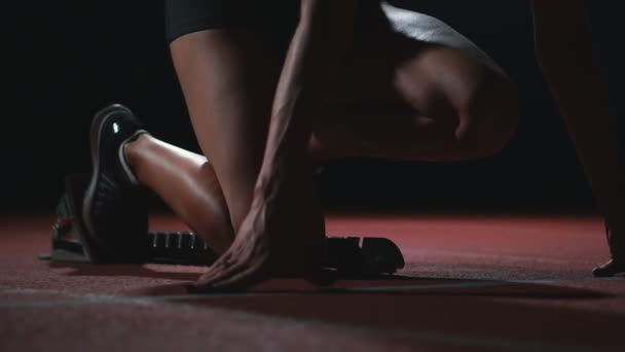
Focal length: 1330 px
**Question:** How wide does the black running shoe near (115, 189) measure? I need it in feet. Reply in plain English.
**Answer:** About 0.3 feet across.

**Question:** In the real world, how long is the black running shoe near (115, 189)? I need it in feet. Reply in plain English.
**Answer:** It's about 0.9 feet long.

